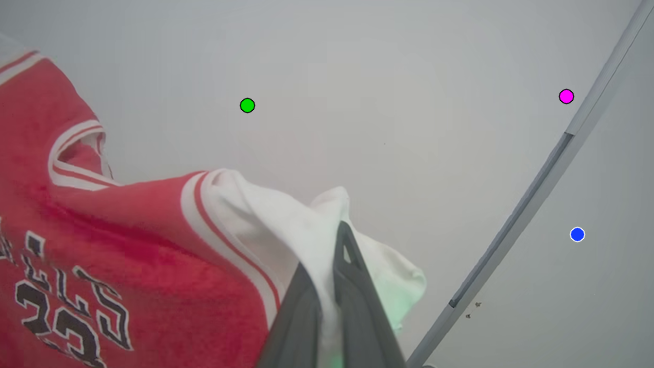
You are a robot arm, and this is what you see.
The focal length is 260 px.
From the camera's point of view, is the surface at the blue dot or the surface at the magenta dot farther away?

The surface at the blue dot

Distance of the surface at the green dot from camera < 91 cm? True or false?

True

